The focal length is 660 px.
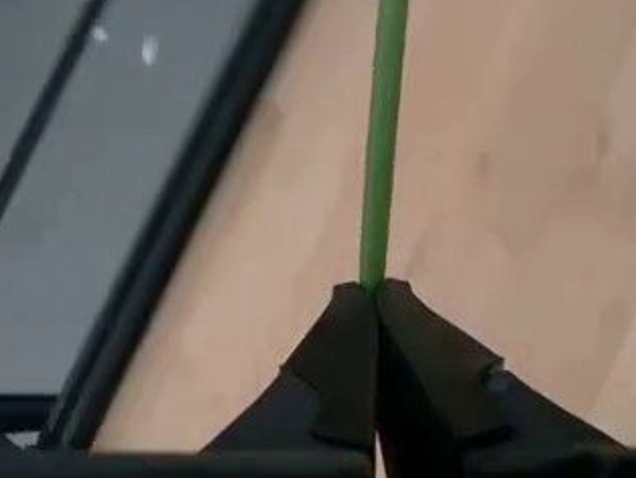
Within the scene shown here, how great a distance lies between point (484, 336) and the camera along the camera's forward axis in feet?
0.953

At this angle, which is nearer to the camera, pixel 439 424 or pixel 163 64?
pixel 439 424

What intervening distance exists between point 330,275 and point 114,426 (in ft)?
0.475

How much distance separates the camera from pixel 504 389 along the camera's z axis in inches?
2.78

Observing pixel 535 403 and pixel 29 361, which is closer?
pixel 535 403

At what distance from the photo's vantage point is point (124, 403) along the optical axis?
0.355 meters

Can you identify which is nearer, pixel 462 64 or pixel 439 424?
pixel 439 424

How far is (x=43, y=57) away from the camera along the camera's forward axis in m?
1.703

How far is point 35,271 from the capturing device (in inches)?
60.95

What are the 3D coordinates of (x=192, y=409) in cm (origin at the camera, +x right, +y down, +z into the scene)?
(-6.4, 8.7, 33.9)

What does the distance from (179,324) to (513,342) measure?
17.1cm

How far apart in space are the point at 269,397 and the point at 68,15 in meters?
1.857

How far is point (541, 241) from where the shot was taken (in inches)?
11.34

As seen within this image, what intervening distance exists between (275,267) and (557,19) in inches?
7.10

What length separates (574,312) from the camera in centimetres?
27.7

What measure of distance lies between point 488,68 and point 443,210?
0.072 metres

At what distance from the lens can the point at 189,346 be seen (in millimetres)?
347

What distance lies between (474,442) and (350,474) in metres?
0.029

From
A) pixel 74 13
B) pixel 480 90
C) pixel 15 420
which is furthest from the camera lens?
pixel 74 13

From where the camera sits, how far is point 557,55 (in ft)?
0.986

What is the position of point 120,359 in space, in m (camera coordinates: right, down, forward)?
(-0.105, 0.064, 0.351)

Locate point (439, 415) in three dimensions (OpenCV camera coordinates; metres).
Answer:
(0.012, 0.018, 0.068)

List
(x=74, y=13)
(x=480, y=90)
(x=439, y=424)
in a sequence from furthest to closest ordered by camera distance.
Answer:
(x=74, y=13) → (x=480, y=90) → (x=439, y=424)
